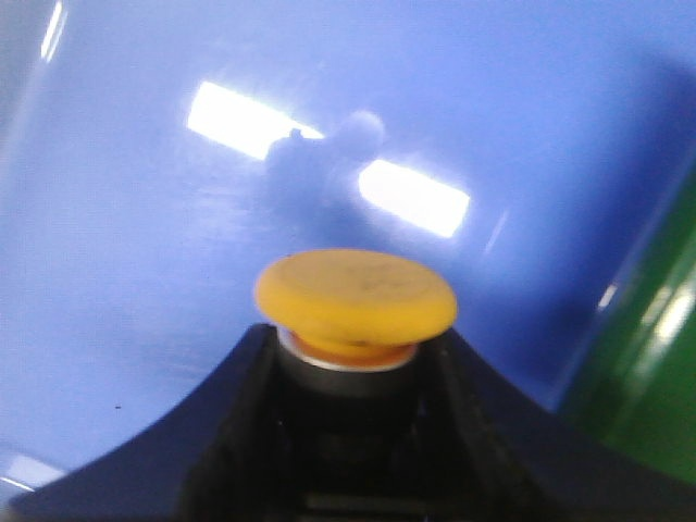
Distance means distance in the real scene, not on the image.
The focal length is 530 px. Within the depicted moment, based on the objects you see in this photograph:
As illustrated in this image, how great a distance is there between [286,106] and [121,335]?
4.06 inches

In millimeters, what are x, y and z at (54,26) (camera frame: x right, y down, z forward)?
(-95, -68, 174)

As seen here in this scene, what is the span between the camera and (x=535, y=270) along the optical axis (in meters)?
0.195

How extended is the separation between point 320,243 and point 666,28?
0.447ft

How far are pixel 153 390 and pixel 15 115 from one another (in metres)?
0.107

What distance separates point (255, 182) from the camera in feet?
0.623

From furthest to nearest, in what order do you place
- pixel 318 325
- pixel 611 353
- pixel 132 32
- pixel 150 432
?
pixel 132 32
pixel 611 353
pixel 318 325
pixel 150 432

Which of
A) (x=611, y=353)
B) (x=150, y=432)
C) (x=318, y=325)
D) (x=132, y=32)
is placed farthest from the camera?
(x=132, y=32)

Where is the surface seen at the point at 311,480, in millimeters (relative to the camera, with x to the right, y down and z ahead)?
(-7, 47, 104)

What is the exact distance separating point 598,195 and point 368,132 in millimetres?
83

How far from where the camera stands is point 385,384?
0.098 m

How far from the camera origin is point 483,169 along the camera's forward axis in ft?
0.626

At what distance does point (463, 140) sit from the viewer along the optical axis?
0.190 m

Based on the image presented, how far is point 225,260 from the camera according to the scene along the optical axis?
194mm

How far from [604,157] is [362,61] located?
89mm

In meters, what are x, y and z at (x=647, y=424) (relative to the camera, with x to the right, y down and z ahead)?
(0.078, 0.049, 0.140)

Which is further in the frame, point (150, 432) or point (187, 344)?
point (187, 344)

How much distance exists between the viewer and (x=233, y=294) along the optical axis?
0.643 feet

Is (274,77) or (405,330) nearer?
(405,330)

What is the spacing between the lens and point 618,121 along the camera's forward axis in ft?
0.598

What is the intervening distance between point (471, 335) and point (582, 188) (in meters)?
0.065

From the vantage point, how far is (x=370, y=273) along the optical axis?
0.382 ft

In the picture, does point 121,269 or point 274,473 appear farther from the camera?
point 121,269
